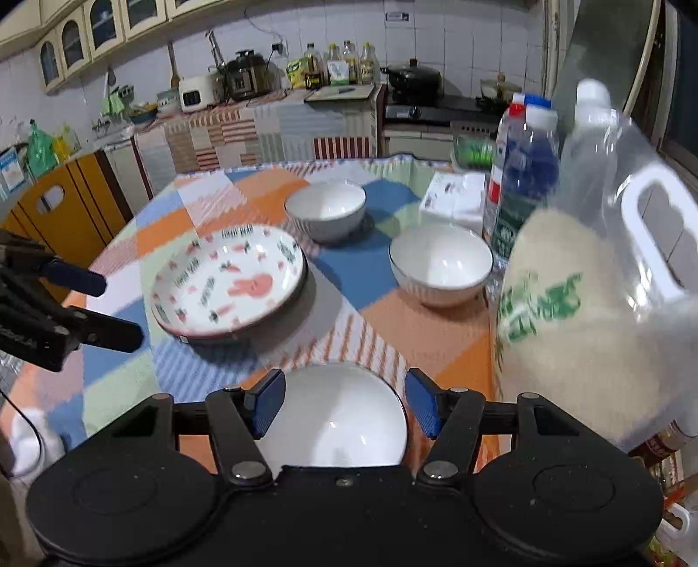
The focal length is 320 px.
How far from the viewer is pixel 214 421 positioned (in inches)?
2.82

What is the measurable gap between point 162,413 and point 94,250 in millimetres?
905

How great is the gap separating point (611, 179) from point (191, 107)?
190.4cm

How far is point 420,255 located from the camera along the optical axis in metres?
0.40

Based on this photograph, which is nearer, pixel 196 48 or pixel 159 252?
pixel 159 252

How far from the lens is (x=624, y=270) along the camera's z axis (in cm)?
14.2

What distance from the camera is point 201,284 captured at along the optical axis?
0.40 m

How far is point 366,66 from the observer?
53.51 inches

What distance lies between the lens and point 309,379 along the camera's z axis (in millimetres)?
267

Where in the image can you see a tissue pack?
(453, 200)

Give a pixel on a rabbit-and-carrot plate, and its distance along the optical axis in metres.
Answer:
(229,281), 0.402 metres

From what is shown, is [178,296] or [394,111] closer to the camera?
[178,296]

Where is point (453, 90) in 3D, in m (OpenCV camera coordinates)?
(0.574, -1.134, 1.400)

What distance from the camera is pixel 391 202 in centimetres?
54.8

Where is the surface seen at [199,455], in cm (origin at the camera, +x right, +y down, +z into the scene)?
(-14.3, 15.0, 26.8)

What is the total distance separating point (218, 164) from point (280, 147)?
36.8 cm

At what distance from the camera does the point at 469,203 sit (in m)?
0.42

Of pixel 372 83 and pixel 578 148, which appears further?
pixel 372 83

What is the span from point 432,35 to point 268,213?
147.4cm
